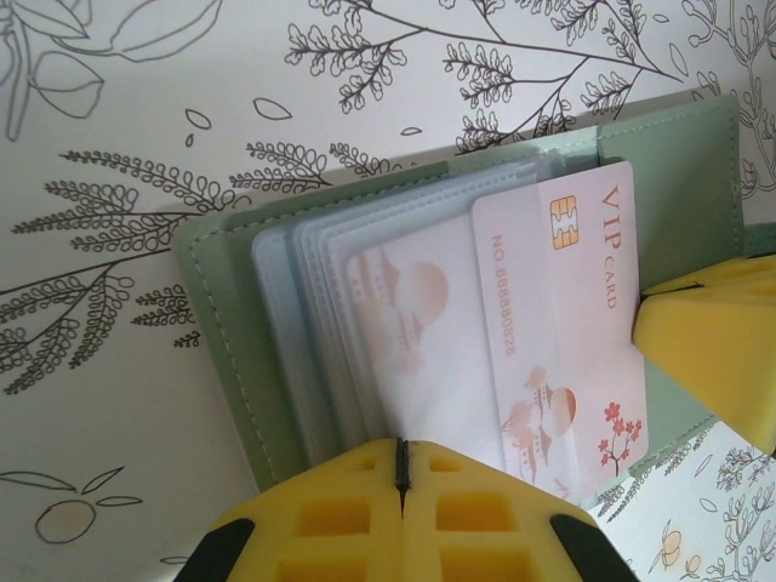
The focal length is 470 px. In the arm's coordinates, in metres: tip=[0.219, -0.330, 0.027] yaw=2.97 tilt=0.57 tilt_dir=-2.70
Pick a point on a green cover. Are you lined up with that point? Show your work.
Green cover: at (680, 150)
Spot straight below the gripper: (371, 437)
Offset right in the image ≈ 0.096 m
Offset up in the image ≈ 0.067 m
Image right, in the arm's axes = (cos(yaw), sin(yaw)) = (cos(2.97), sin(2.97)) = (-0.985, 0.171)
Image up, in the arm's axes = (-sin(yaw), cos(yaw)) = (-0.171, -0.985)
Move = offset right × image right + offset up × image up = 0.096 × (-0.985, 0.171) + 0.067 × (-0.171, -0.985) = (-0.106, -0.050) m
Goal = tip + move = (0.219, -0.330) + (-0.106, -0.050) = (0.113, -0.380) m
Distance to move = √((-0.106)² + (-0.050)²) = 0.117 m
Lined up (within 0.02 m)? 0.117 ≥ 0.02, so no
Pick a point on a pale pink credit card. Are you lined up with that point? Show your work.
Pale pink credit card: at (555, 239)
Spot straight below the gripper: (371, 437)
Offset right in the image ≈ 0.042 m
Offset up in the image ≈ 0.043 m
Image right, in the arm's axes = (cos(yaw), sin(yaw)) = (cos(2.97), sin(2.97)) = (-0.985, 0.171)
Image up, in the arm's axes = (-sin(yaw), cos(yaw)) = (-0.171, -0.985)
Move = offset right × image right + offset up × image up = 0.042 × (-0.985, 0.171) + 0.043 × (-0.171, -0.985) = (-0.049, -0.035) m
Goal = tip + move = (0.219, -0.330) + (-0.049, -0.035) = (0.170, -0.365) m
Distance to move = √((-0.049)² + (-0.035)²) = 0.060 m
Lined up (within 0.02 m)? 0.060 ≥ 0.02, so no
